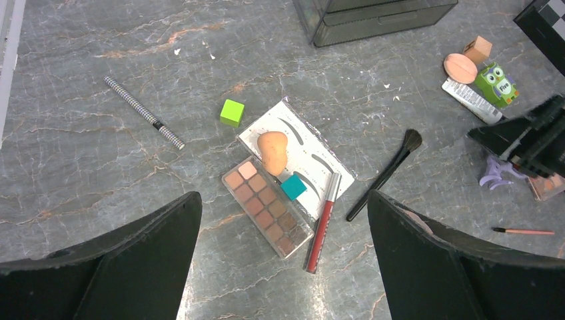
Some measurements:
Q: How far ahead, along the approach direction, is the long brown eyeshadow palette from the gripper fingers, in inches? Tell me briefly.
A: Roughly 4.2 in ahead of the tips.
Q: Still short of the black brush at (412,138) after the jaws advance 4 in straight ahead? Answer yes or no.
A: yes
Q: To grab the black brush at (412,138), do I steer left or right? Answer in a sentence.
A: Pretty sure it's right.
